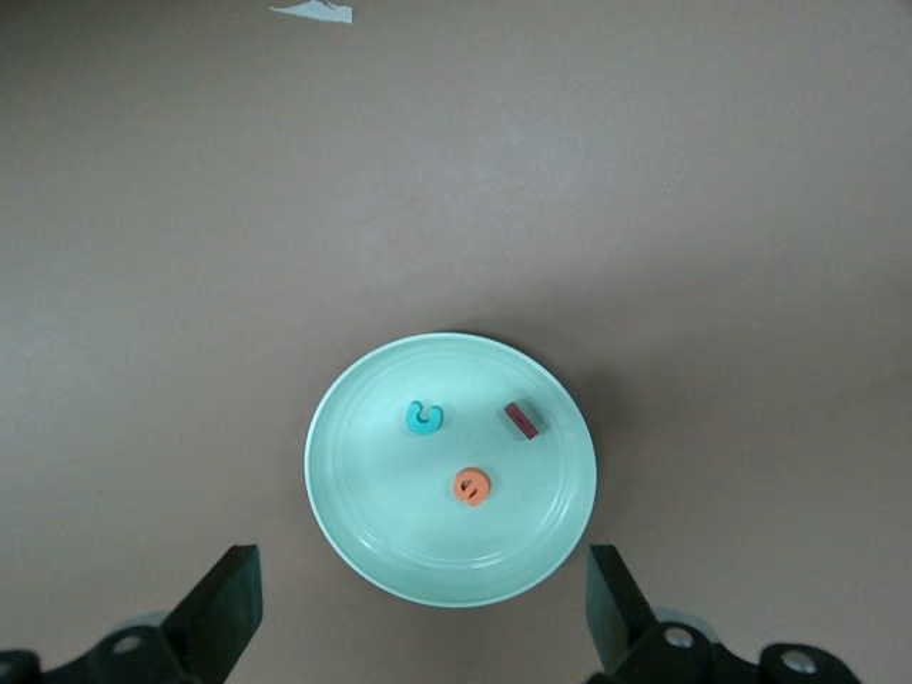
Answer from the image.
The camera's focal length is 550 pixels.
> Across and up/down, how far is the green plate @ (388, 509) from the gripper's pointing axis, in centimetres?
You'd move 4.2 centimetres to the left and 7.4 centimetres down.
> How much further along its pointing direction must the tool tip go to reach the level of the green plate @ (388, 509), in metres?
0.227 metres more.
